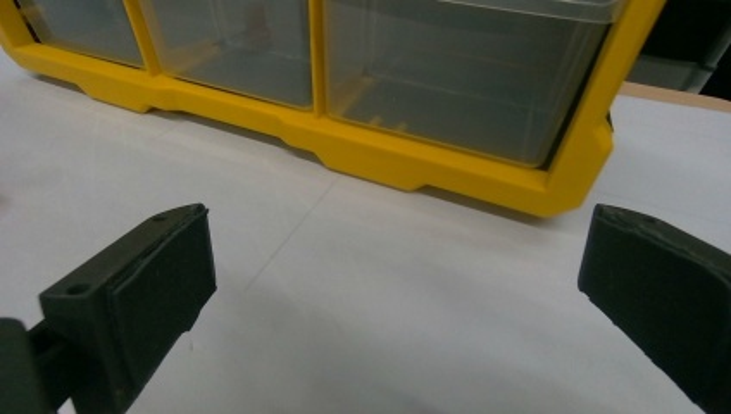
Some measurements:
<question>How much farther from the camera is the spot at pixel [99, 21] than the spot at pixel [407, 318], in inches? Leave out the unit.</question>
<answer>3.4</answer>
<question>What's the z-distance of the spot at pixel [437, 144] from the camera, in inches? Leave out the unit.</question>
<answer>7.3</answer>
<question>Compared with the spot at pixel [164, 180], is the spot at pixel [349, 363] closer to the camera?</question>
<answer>Yes.</answer>
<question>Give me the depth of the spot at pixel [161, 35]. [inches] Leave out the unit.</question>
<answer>8.5</answer>
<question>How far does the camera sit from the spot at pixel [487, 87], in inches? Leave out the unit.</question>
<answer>6.2</answer>
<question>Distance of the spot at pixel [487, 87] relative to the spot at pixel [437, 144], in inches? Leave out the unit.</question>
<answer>1.4</answer>
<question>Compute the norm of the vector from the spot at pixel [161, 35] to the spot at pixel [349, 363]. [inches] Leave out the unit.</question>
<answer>8.3</answer>
